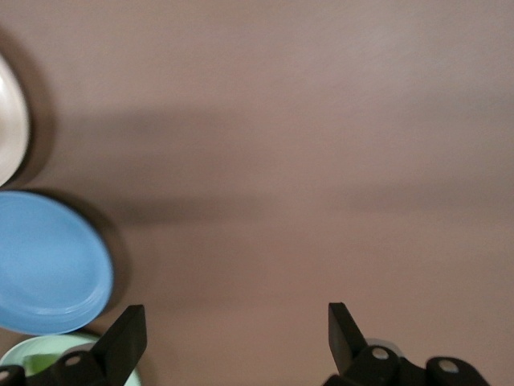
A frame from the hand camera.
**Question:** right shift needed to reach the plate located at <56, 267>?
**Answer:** No

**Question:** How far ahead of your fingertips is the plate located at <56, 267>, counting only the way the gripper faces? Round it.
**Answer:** 23 cm more.

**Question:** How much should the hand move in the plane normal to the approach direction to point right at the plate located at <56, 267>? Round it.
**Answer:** You'd move 25 cm to the left and 6 cm down.

